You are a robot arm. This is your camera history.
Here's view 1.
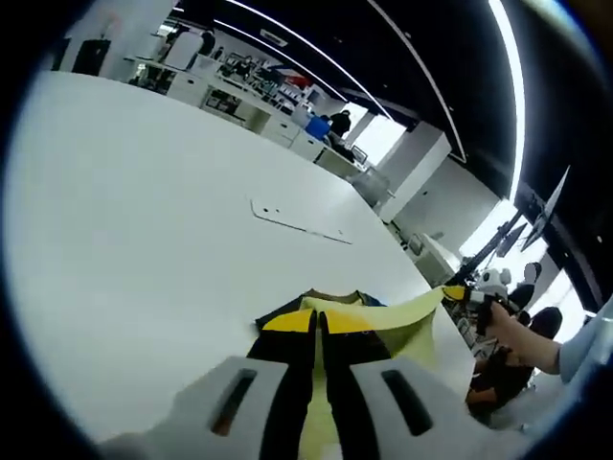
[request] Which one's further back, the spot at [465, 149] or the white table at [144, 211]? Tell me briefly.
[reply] The spot at [465, 149] is further.
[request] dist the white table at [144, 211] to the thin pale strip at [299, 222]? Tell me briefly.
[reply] Estimated: 31.7 cm.
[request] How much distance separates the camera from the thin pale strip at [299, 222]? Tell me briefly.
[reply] Its depth is about 44.9 cm.
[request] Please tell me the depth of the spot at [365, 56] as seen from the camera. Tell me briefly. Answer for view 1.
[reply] About 288.7 cm from the camera.
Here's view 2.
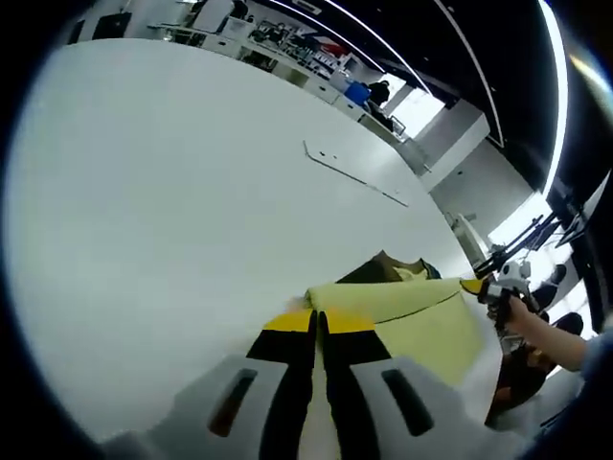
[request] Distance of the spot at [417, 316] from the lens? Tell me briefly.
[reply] 18.9 cm, roughly.
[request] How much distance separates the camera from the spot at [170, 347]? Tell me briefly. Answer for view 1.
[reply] I'd say 12.0 cm.
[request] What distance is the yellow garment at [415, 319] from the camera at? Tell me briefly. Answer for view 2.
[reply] The yellow garment at [415, 319] sits about 18.3 cm away.
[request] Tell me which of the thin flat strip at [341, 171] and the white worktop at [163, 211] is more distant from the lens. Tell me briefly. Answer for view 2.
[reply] That's the thin flat strip.
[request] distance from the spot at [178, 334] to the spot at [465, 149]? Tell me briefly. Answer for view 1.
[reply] Just about 527.9 cm.
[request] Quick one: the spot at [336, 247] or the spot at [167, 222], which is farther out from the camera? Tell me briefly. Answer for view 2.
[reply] The spot at [336, 247] is further.
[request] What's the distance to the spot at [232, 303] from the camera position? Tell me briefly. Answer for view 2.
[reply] I'd estimate 10.9 cm.
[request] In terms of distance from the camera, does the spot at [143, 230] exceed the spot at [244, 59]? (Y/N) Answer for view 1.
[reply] N
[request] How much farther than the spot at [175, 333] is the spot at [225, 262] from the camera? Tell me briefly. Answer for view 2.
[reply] Just about 4.7 cm.
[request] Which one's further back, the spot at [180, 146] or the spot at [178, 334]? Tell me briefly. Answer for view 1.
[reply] The spot at [180, 146] sits farther back.
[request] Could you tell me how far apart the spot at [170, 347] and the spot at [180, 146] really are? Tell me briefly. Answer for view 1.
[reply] About 42.2 cm, straight-line.
